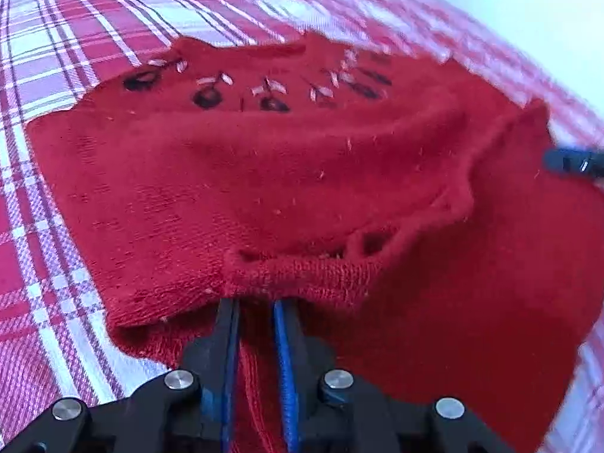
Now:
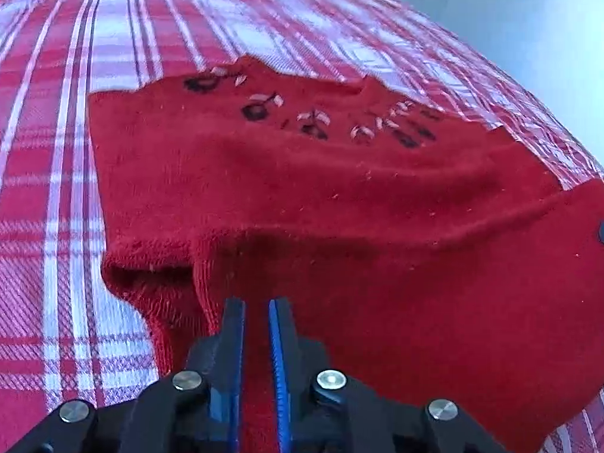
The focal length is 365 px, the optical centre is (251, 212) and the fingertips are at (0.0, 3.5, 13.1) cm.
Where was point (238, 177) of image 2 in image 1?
[215, 180]
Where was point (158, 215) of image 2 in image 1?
[147, 250]
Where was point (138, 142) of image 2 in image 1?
[95, 166]
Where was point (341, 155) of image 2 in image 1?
[311, 125]
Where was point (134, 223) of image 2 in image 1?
[124, 267]
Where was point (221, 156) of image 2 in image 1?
[189, 160]
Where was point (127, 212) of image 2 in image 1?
[111, 256]
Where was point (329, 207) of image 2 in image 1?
[320, 189]
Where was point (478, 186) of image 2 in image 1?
[450, 124]
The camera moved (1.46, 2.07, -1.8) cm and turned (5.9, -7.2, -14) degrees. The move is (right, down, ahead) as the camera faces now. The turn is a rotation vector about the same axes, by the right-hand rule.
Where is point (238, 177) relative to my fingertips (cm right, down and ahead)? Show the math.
Match in image 1: (215, 180)
Lens distortion: small
With the camera's turn undone = (215, 180) rotated by (-5.9, 7.2, 14) degrees = (265, 215)
Parallax in y = 215 − 177 = 38 px
Pixels from centre = 215 − 212 = 3 px
Depth = (focal length × move down − pixels from centre × move ahead) / parallax = (365 × 2.07 − 3 × (-1.8)) / 38 = (755.55 − (-5.4)) / 38 = 760.95 / 38 = 20.0 cm
Right of the camera = (x − centre x) × depth / focal length = (238 − 251) × 20.0 / 365 = -0.7 cm
Down from the camera = (y − centre y) × depth / focal length = (177 − 212) × 20.0 / 365 = -1.9 cm
From the fingertips = (right, down, depth) − fingertips = (-0.7, -1.9, 20.0) − (0.0, 3.5, 13.1) = (-0.7, -5.4, 6.9) cm
Would closing now pinch that exact spot? no
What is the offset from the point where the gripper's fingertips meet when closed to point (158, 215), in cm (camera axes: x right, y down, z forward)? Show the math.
Match in image 1: (147, 250)
Lens distortion: small
With the camera's turn undone = (147, 250) rotated by (-5.9, 7.2, 14) degrees = (183, 266)
Parallax in y = 266 − 215 = 51 px
Pixels from centre = 266 − 212 = 54 px
Depth = (focal length × move down − pixels from centre × move ahead) / parallax = (365 × 2.07 − 54 × (-1.8)) / 51 = (755.55 − (-97.2)) / 51 = 852.75 / 51 = 16.7 cm
Right of the camera = (x − centre x) × depth / focal length = (158 − 251) × 16.7 / 365 = -4.3 cm
Down from the camera = (y − centre y) × depth / focal length = (215 − 212) × 16.7 / 365 = 0.1 cm
From the fingertips = (right, down, depth) − fingertips = (-4.3, 0.1, 16.7) − (0.0, 3.5, 13.1) = (-4.3, -3.4, 3.6) cm
Would closing now pinch that exact spot? no
